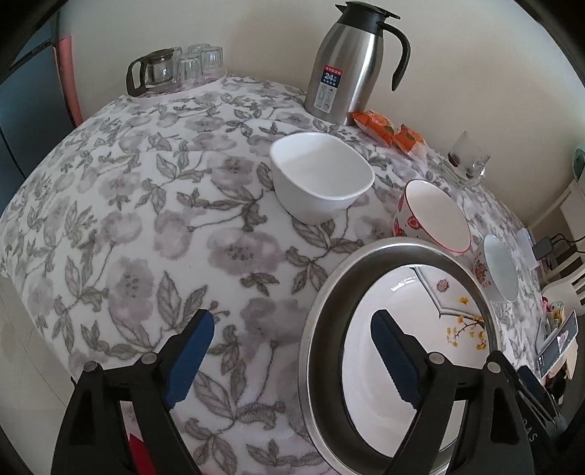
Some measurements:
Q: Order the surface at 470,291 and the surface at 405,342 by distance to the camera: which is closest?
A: the surface at 405,342
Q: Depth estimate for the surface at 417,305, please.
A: 0.194 metres
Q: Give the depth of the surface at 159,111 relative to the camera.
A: 0.358 metres
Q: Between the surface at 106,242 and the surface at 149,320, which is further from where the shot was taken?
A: the surface at 106,242
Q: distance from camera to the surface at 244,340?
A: 0.182 metres
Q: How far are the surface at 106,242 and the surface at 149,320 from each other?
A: 0.116 metres
